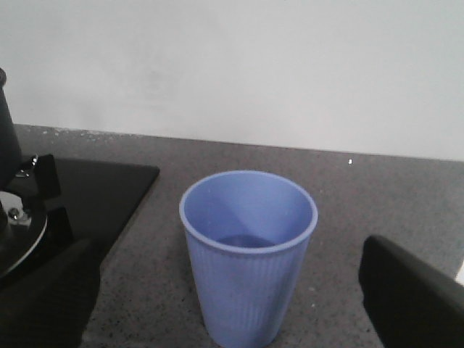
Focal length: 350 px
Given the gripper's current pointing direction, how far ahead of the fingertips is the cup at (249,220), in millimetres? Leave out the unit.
133
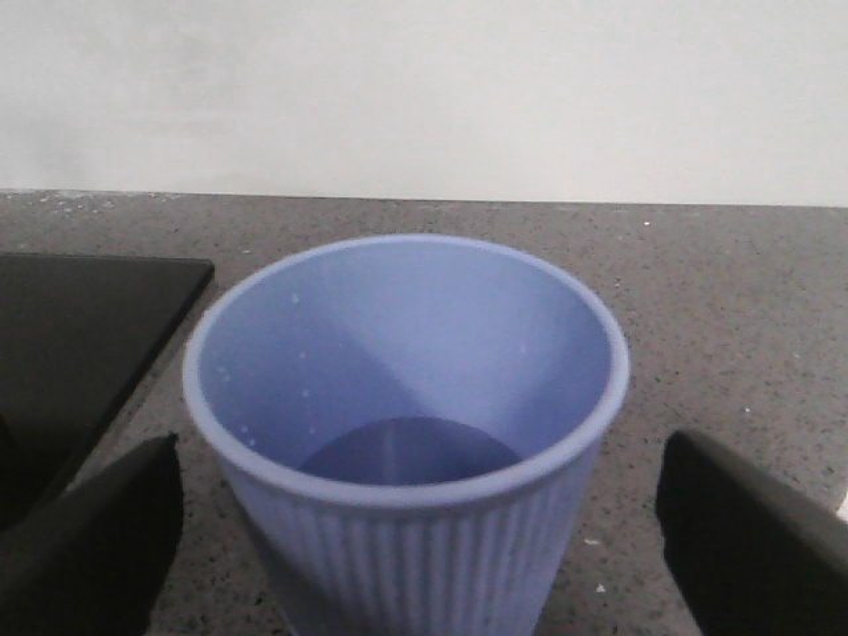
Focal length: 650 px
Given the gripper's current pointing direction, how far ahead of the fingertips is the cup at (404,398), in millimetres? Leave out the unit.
50
